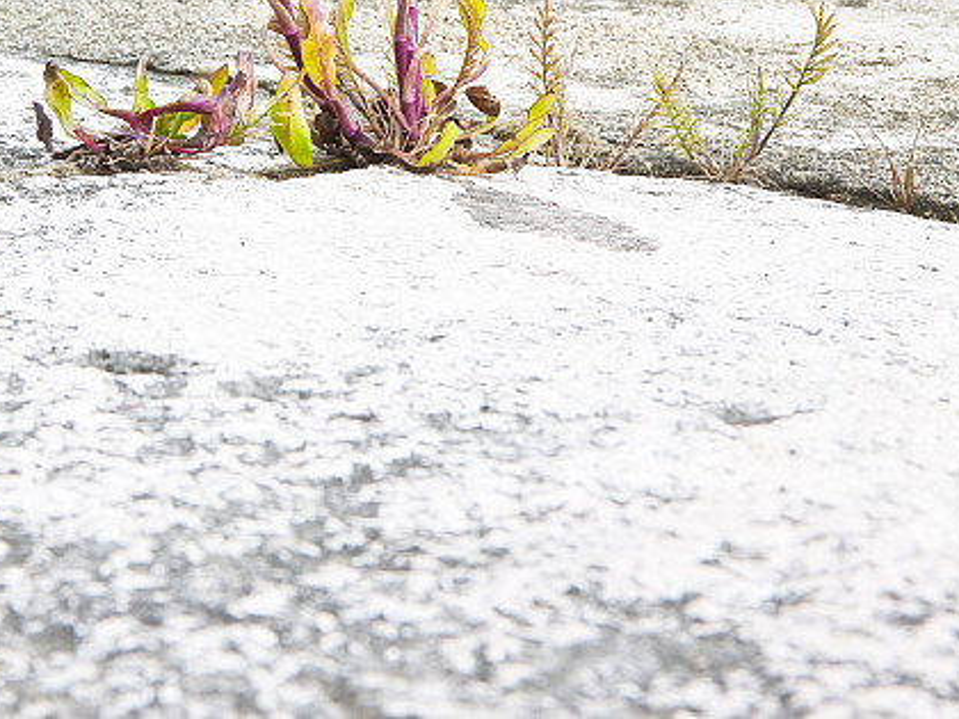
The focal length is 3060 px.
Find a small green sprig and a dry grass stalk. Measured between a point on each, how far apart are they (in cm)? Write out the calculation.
Small green sprig: pixel (759, 106), depth ≈ 97.0 cm
Dry grass stalk: pixel (553, 81), depth ≈ 97.4 cm
Offset across the image ≈ 6.5 cm
Depth offset = 97.4 - 97.0 = 0.4 cm
Distance = √(offset across the image² + depth offset²) = √(6.5² + 0.4²) = 6.5 cm
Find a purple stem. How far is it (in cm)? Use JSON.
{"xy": [409, 60], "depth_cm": 96.1}
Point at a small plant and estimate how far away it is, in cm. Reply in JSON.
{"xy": [307, 14], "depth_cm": 95.5}
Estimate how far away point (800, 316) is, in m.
0.840
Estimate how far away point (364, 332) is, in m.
0.823
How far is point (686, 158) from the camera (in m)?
0.994
